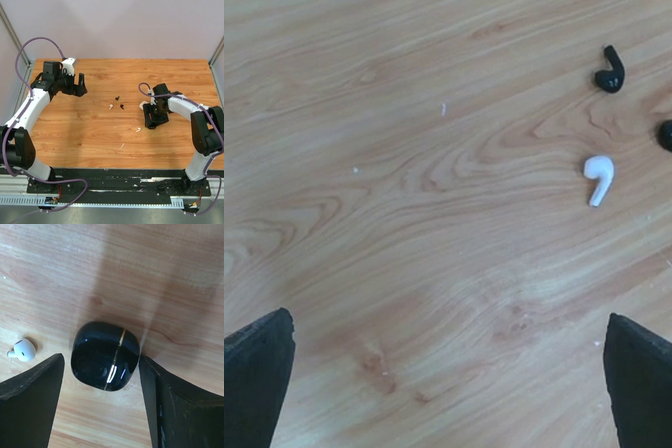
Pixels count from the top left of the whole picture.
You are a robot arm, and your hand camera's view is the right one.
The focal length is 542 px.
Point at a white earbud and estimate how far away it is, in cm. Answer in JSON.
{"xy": [601, 167], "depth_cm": 33.3}
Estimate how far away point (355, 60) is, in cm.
31.4
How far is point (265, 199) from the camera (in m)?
0.304
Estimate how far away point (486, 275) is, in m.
0.330
